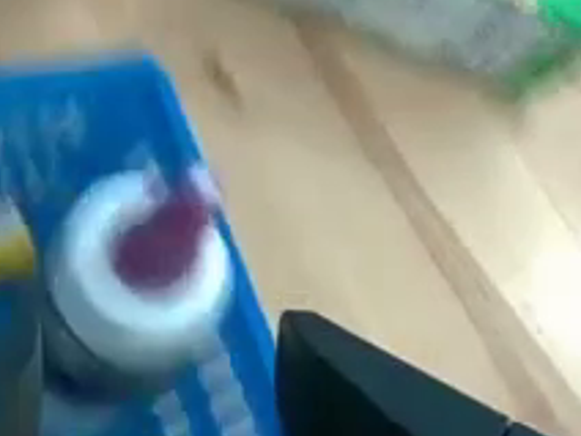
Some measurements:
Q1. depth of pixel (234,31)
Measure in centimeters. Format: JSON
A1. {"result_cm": 30.5}

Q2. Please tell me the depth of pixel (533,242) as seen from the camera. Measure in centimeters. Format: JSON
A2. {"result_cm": 31.5}

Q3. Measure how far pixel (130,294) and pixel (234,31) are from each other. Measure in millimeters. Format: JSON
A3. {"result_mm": 184}

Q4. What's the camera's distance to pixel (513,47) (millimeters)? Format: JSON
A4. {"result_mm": 319}

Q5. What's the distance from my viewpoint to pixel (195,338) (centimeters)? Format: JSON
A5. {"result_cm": 14.5}

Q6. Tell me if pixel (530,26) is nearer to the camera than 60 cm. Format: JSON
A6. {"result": true}

